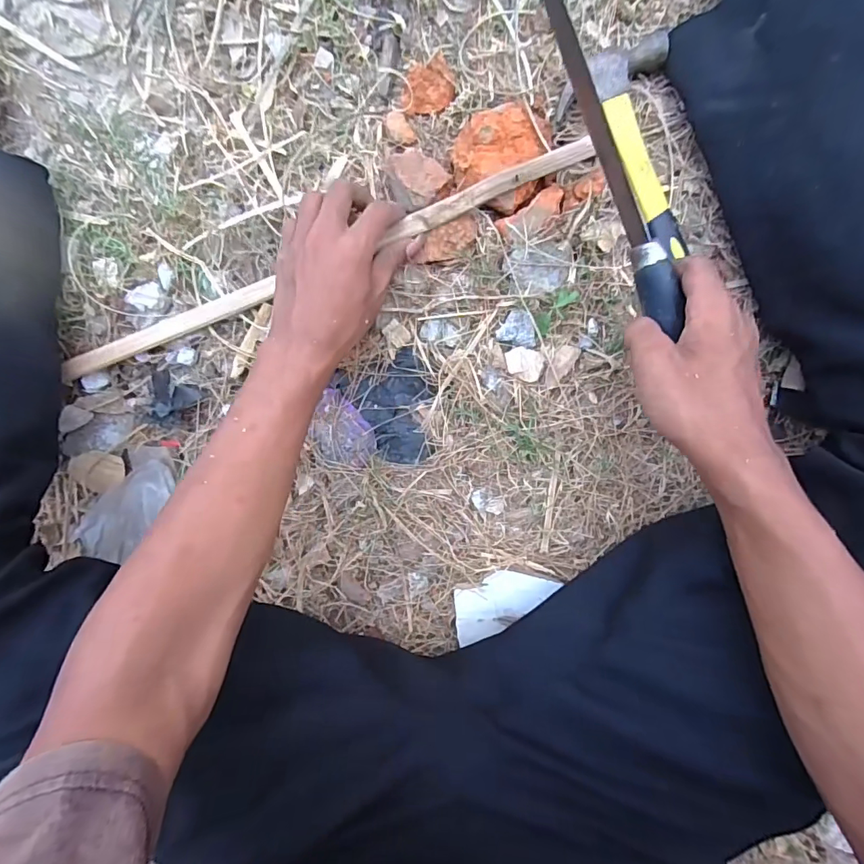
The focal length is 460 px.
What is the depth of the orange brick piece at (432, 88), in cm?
36.9
